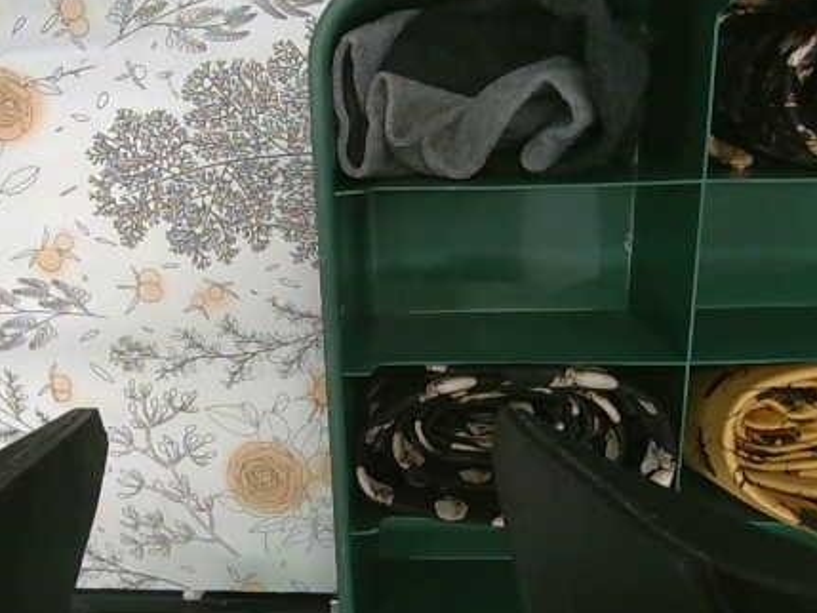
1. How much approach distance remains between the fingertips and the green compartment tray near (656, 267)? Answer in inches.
4.4 in
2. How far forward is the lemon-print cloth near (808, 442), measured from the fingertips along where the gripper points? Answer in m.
0.061 m
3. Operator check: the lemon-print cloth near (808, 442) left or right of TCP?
Right
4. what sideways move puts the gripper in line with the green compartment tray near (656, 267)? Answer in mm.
Right 130 mm
